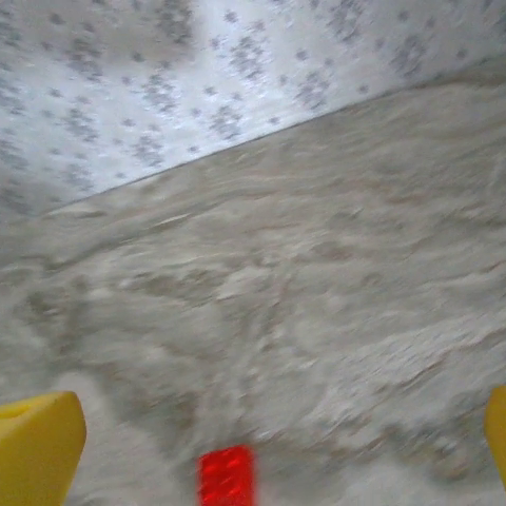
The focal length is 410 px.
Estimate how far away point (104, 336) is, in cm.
40.1
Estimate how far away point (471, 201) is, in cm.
34.7
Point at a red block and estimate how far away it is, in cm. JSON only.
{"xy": [227, 469], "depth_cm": 25.6}
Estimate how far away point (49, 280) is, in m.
0.499
